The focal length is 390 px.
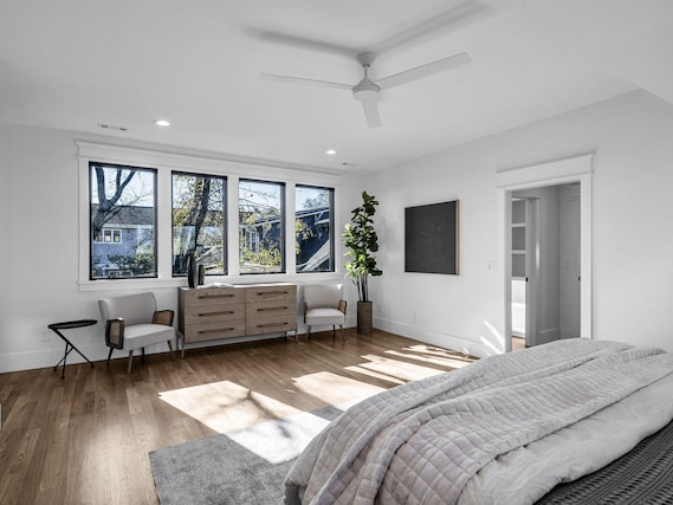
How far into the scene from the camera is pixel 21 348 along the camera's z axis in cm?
416

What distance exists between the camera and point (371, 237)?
19.7ft

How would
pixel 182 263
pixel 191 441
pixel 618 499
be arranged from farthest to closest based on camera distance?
pixel 182 263
pixel 191 441
pixel 618 499

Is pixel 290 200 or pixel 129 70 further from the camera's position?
pixel 290 200

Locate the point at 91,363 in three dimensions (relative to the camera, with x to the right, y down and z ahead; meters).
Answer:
(-2.70, 1.23, 4.33)

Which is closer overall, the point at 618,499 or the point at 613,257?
the point at 618,499

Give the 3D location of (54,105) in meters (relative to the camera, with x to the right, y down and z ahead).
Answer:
(-2.58, -1.35, 3.60)

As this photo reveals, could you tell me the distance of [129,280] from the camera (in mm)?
4692

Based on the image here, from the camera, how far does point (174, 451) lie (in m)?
2.46

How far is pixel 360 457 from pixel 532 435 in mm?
546

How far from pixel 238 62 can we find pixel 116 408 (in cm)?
284

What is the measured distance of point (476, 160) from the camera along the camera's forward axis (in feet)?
15.4

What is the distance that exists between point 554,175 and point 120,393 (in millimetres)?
4557

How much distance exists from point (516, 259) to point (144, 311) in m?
4.84

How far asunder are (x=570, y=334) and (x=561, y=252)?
1.10 meters

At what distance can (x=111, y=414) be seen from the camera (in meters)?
3.03

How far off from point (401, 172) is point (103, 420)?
468 centimetres

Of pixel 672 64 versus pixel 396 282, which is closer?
pixel 672 64

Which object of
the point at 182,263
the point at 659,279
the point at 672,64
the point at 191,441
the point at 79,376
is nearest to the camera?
the point at 672,64

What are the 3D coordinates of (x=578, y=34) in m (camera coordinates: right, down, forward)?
(1.25, -1.12, 2.00)

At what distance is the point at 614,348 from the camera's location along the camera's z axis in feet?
7.15

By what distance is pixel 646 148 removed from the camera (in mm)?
3199

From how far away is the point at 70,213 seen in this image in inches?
173
